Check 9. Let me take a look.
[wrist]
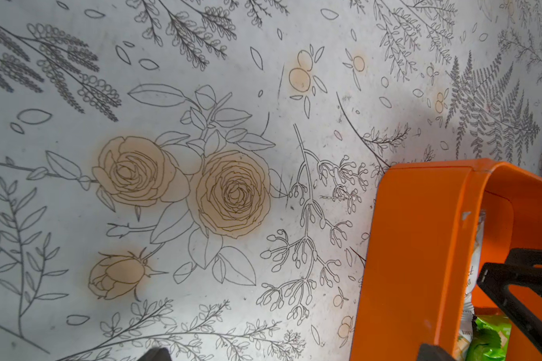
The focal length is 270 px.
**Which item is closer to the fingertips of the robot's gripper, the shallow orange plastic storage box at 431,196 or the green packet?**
The shallow orange plastic storage box.

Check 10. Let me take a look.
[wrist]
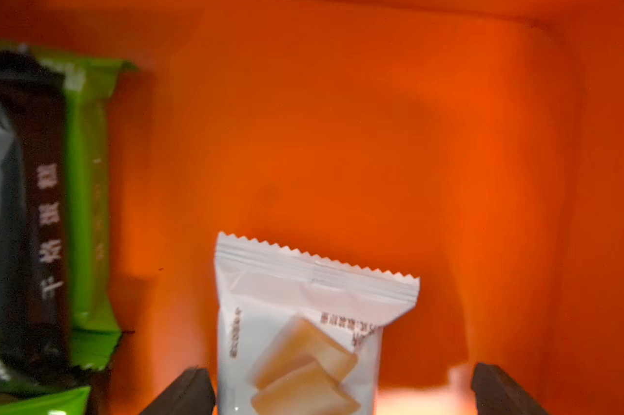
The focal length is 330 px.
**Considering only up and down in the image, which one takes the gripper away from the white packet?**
Down.

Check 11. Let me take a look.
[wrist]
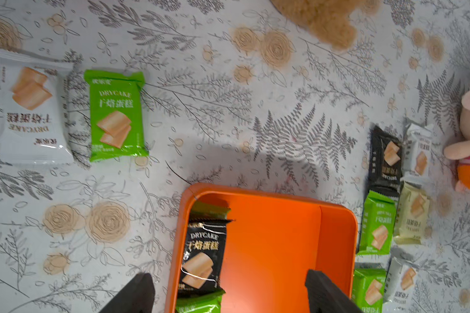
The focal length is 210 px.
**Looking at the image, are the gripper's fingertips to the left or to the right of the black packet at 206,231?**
Right.

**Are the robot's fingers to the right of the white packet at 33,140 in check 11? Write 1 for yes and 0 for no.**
1

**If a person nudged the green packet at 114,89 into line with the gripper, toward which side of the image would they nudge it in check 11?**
Right.

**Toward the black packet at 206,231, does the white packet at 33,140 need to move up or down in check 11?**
Down.

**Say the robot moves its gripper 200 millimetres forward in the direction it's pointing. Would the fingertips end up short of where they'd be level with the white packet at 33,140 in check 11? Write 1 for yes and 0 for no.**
0

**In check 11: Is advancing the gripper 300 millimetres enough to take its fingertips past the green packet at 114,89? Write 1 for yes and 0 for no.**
1

